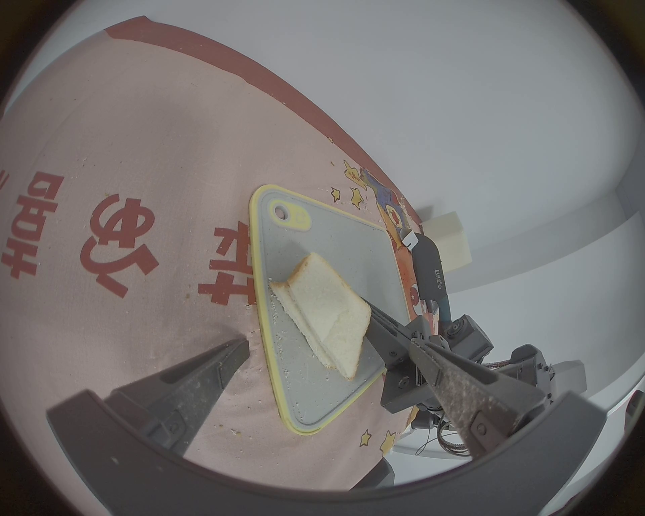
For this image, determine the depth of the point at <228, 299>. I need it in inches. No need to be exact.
Around 4 in
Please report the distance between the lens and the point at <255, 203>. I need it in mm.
Around 125 mm
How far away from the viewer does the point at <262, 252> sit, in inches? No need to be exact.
Around 5 in
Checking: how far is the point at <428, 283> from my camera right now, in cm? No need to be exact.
Around 34 cm
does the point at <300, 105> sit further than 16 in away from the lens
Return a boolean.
False
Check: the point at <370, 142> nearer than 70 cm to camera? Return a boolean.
True
